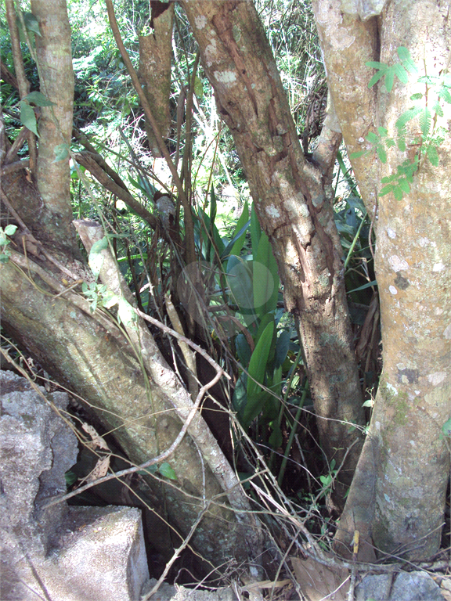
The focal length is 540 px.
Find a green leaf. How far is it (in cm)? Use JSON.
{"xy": [257, 374], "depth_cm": 159.2}
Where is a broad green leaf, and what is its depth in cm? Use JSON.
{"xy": [265, 278], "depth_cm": 172.8}
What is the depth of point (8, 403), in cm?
122.4
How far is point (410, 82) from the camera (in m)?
1.047
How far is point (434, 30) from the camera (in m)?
1.028
